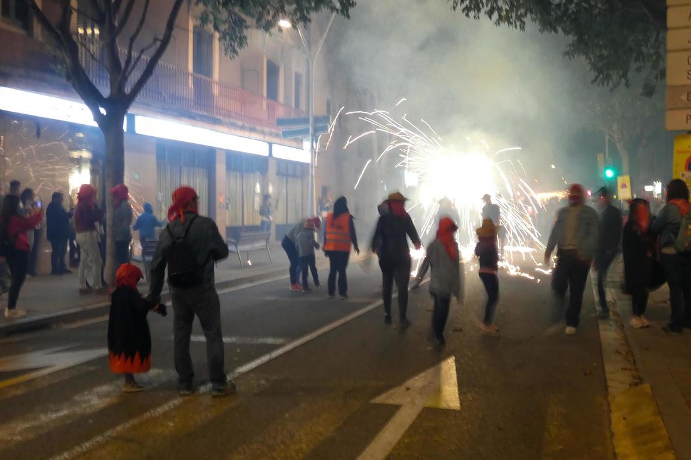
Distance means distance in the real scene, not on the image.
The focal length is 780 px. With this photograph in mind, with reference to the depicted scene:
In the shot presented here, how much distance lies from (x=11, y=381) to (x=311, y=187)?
18.4 m

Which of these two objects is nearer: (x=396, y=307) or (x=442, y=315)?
(x=442, y=315)

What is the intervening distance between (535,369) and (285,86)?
2748 centimetres

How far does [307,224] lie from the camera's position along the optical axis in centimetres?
1502

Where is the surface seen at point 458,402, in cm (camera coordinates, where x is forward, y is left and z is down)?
(667, -98, 150)

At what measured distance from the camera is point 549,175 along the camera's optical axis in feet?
251

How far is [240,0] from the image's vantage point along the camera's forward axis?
1476 centimetres

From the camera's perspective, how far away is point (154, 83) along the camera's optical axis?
75.5ft

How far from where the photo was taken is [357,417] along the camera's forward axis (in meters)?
6.21

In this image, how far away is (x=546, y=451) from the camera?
5396 mm

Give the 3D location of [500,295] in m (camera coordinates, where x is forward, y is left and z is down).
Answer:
(14.40, -2.90, 1.23)

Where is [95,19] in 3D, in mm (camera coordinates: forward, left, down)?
(14571, 4629, -3914)

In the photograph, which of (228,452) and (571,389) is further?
(571,389)

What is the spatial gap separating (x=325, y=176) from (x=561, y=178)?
4439cm

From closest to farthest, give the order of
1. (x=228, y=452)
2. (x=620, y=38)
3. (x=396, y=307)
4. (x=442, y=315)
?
1. (x=228, y=452)
2. (x=442, y=315)
3. (x=396, y=307)
4. (x=620, y=38)

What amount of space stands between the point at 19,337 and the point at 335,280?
5649mm

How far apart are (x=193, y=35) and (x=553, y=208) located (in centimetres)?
1633

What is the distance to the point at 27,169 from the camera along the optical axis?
57.1 feet

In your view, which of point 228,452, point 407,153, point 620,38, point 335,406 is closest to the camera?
point 228,452

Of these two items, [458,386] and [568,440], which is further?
[458,386]

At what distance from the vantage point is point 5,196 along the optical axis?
1127 centimetres

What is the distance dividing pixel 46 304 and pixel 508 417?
888 centimetres

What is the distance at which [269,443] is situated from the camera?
18.2 ft
